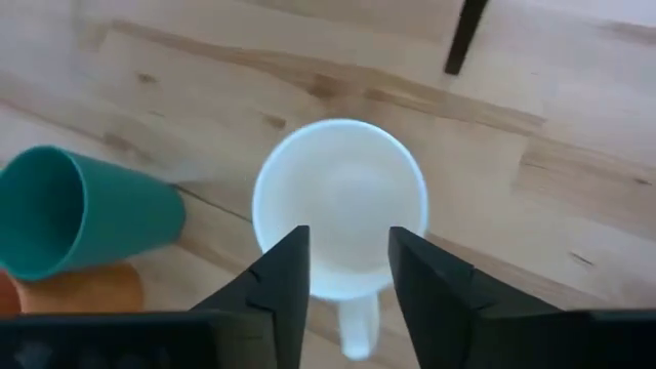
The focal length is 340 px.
how much distance between gripper fingers and the dark green cup
Round it.
The straight-line distance between the gripper tips and the dark green cup is 16 centimeters.
Along the approach axis only, how far from the fingertips to the white mug? Round it.
The forward offset of the white mug from the gripper's fingertips along the gripper's axis is 8 centimeters.
